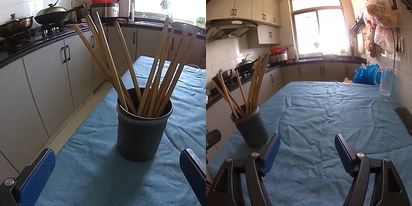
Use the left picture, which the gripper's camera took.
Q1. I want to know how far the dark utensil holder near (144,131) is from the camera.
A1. ~185 mm

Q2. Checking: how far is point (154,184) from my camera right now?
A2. ~193 mm

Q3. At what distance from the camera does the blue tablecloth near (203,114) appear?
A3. ~317 mm

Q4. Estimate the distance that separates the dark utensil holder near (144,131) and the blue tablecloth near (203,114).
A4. ~243 mm

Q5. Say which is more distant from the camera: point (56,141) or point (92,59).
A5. point (92,59)

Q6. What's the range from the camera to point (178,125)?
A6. ~292 mm

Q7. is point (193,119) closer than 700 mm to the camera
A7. yes

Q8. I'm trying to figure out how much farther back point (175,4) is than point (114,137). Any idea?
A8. ~1228 mm

